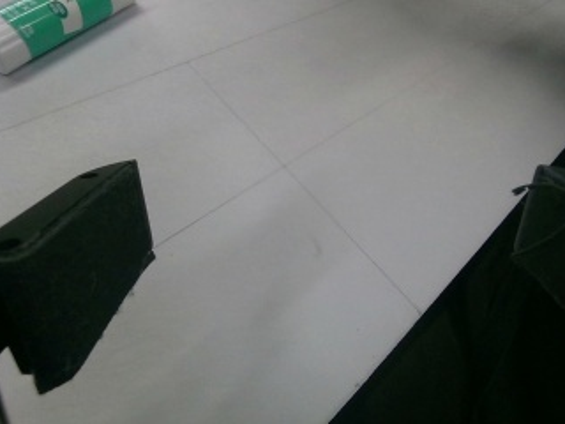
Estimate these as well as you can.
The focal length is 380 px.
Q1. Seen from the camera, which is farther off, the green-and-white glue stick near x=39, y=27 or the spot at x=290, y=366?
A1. The green-and-white glue stick near x=39, y=27.

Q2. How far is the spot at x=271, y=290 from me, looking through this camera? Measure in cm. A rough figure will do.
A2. Approximately 18 cm.

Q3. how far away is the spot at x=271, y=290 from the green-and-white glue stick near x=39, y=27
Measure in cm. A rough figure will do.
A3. Approximately 18 cm.

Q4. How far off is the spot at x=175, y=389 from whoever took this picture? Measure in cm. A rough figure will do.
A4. Approximately 16 cm.

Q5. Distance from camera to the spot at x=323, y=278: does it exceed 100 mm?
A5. Yes.

